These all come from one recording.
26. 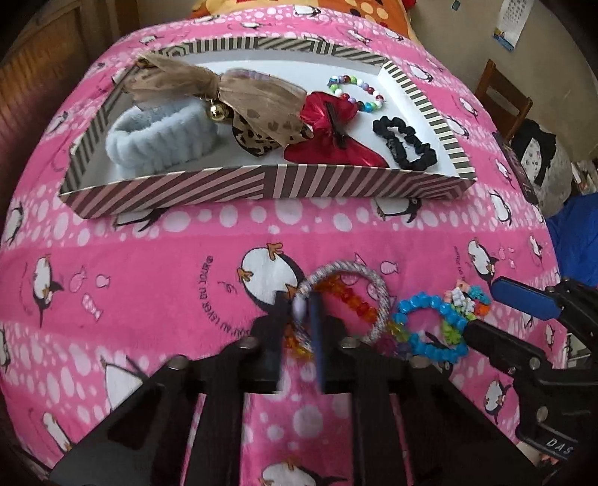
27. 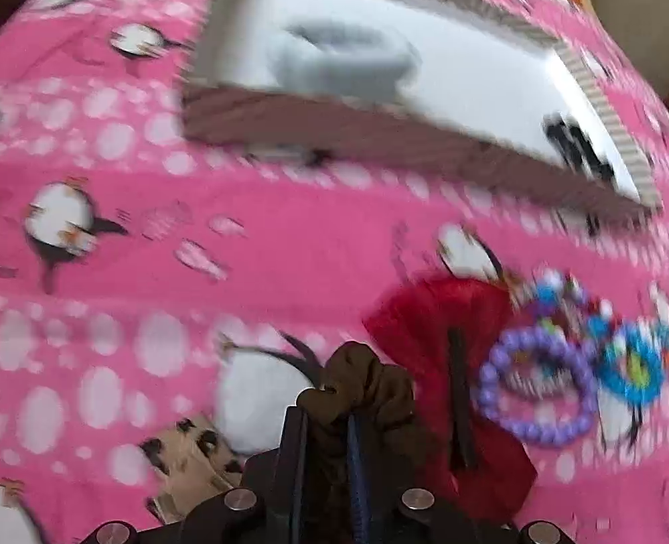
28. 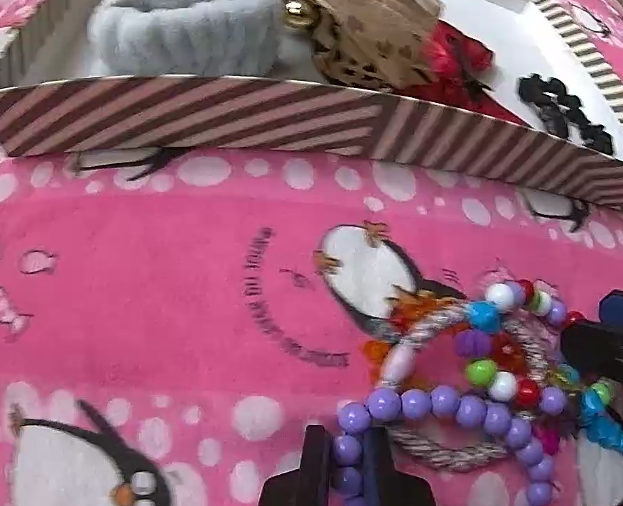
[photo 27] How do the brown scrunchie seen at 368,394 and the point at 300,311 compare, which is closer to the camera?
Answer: the brown scrunchie seen at 368,394
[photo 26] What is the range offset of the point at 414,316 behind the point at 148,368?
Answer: roughly 3.8 cm
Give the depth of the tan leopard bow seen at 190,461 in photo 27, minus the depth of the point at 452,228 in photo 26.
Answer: -6.1 cm
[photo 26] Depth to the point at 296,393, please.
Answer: roughly 11.1 cm
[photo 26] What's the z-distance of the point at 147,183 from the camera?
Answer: roughly 10.6 cm
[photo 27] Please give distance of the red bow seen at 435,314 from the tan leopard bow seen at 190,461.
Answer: roughly 10.2 cm
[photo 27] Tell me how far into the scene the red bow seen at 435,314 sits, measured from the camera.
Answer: roughly 15.3 cm
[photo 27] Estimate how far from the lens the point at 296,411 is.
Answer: roughly 11.1 cm
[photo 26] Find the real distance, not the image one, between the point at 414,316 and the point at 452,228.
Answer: roughly 9.6 cm
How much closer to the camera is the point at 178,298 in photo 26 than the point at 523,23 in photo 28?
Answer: 19.1 cm
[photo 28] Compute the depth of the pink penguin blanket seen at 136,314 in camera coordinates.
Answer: roughly 12.8 cm
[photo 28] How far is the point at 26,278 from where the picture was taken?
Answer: roughly 12.6 cm
